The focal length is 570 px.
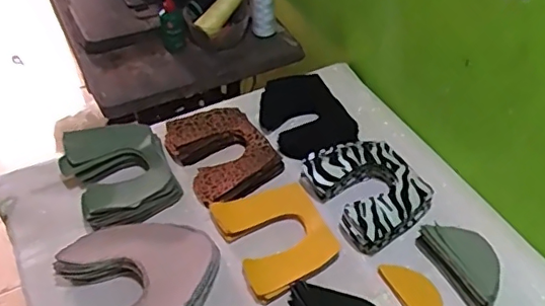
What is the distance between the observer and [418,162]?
2.740 feet

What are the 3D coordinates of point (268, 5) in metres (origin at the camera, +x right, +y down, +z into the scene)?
(-0.007, -0.277, 1.067)

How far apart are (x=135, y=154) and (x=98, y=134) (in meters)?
0.059

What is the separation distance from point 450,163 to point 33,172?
2.068 ft

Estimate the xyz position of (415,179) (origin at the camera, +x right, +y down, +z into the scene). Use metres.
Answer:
(0.193, 0.036, 0.766)

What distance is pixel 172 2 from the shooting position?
3.508ft

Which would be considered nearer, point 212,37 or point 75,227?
point 75,227

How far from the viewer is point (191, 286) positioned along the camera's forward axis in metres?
0.652

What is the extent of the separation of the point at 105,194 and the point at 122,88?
0.310 metres

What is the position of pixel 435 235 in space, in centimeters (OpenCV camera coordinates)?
(20.4, 10.3, 71.1)

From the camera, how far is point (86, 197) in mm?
779

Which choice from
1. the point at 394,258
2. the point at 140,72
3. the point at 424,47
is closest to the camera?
the point at 394,258

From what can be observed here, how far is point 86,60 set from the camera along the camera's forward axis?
1080mm

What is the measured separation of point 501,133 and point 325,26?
0.446 metres

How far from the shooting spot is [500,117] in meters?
0.735

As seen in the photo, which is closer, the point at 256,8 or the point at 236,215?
the point at 236,215

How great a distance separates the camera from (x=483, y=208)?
798 millimetres

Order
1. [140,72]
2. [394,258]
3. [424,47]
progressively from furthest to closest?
[140,72], [424,47], [394,258]

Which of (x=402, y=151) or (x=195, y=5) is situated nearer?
(x=402, y=151)

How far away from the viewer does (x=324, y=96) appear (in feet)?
3.010

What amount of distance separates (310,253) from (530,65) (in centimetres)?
34.8

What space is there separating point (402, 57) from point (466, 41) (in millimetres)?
170

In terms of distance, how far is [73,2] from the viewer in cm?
118.4
